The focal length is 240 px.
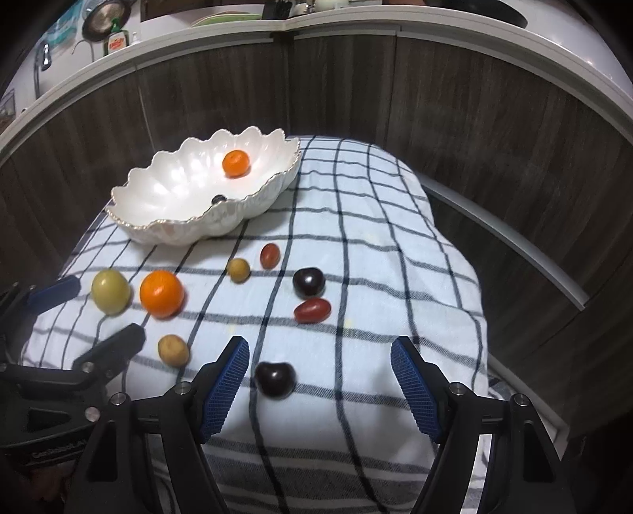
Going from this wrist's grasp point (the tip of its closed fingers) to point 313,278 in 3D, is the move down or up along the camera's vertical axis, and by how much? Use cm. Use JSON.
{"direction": "up", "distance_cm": 3.2}

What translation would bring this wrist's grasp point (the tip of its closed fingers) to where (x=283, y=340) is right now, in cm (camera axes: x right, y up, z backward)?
(-2.9, -1.7, -5.7)

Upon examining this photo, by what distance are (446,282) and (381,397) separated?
0.424 ft

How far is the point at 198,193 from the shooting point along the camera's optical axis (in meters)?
0.34

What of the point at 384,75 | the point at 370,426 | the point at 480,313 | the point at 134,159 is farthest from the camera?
the point at 134,159

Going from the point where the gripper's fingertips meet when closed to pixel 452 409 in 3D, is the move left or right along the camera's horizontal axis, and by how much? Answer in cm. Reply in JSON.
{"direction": "right", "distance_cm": 4.4}

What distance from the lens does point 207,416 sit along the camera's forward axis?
65mm

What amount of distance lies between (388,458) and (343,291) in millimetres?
144

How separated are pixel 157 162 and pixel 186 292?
0.28 meters

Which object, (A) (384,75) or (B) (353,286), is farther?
(A) (384,75)

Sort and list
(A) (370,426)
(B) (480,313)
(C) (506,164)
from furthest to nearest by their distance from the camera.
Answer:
1. (C) (506,164)
2. (B) (480,313)
3. (A) (370,426)

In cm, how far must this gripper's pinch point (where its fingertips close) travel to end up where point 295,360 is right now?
5.8

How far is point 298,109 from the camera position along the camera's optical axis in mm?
640

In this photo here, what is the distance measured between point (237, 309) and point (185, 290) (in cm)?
6.6

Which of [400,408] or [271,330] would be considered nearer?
[400,408]

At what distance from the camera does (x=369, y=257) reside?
242 millimetres

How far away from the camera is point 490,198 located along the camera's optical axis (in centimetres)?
37.9

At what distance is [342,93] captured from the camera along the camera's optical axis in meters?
0.50

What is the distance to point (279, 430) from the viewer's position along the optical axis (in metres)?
0.14

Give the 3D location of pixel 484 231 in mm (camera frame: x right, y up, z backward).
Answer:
(345, 87, -421)

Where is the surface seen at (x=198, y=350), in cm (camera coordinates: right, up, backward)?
(-10.1, -6.5, -17.8)

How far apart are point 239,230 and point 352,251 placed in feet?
0.45

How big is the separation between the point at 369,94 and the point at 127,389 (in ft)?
2.16

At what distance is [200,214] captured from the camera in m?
0.29

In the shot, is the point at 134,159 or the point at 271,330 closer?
the point at 271,330

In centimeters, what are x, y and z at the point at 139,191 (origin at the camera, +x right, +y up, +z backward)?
(-28.6, 12.9, -29.5)

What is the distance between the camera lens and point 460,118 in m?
0.33
